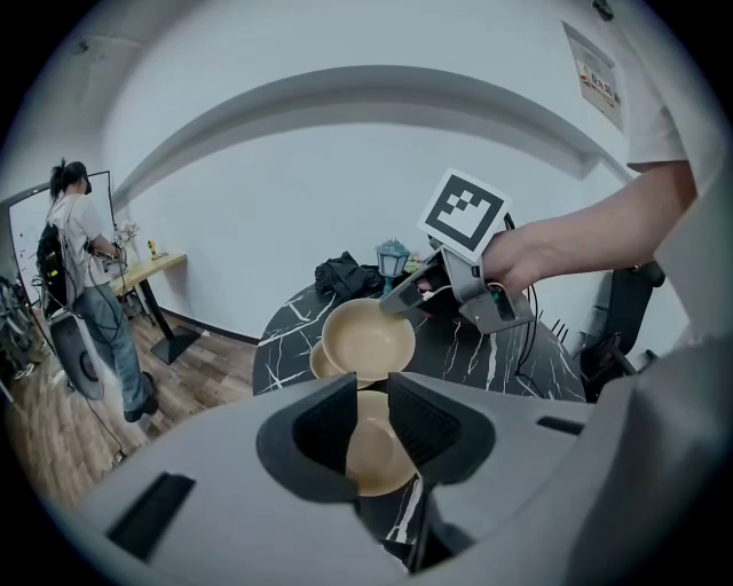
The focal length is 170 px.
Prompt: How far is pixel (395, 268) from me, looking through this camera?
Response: Looks like 36.8 cm.

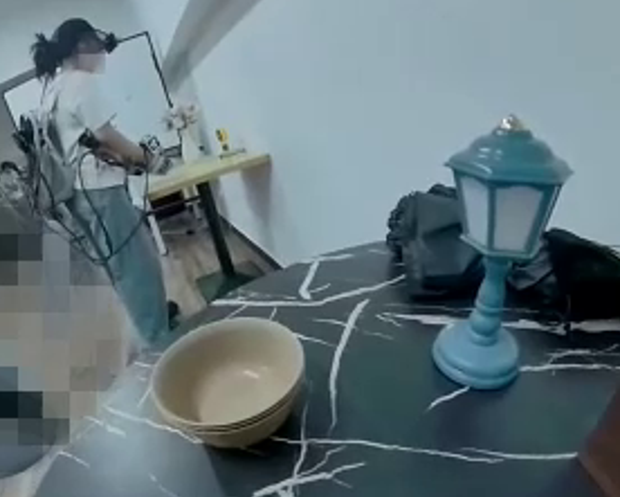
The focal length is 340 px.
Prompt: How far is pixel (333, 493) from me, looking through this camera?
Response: Looks like 18.5 cm.

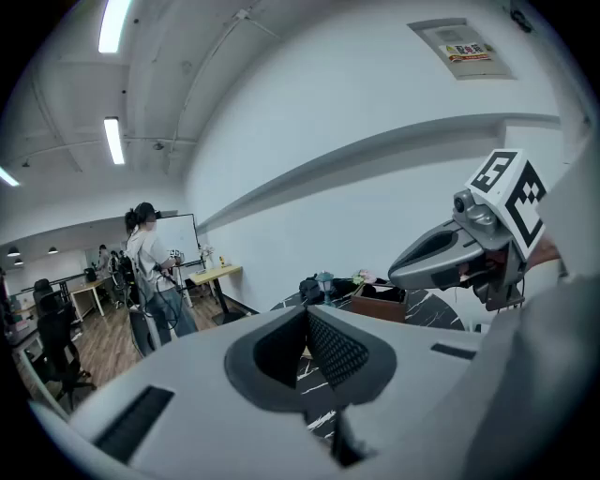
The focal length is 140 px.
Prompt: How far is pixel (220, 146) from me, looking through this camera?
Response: Looks like 139.2 cm.

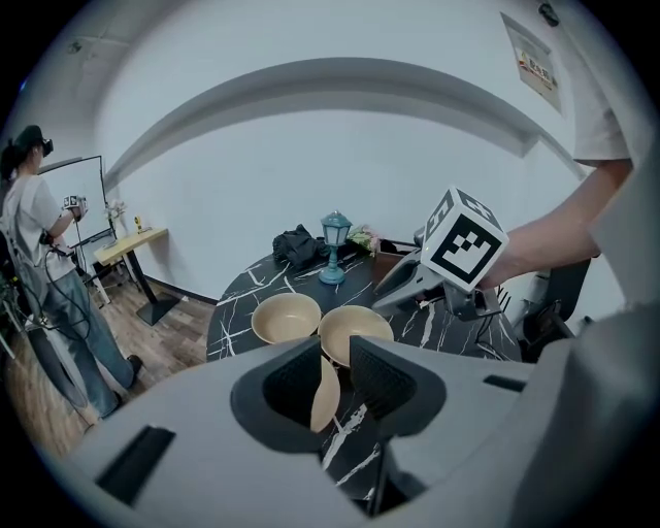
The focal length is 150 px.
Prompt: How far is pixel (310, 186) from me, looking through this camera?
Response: Looks like 67.8 cm.

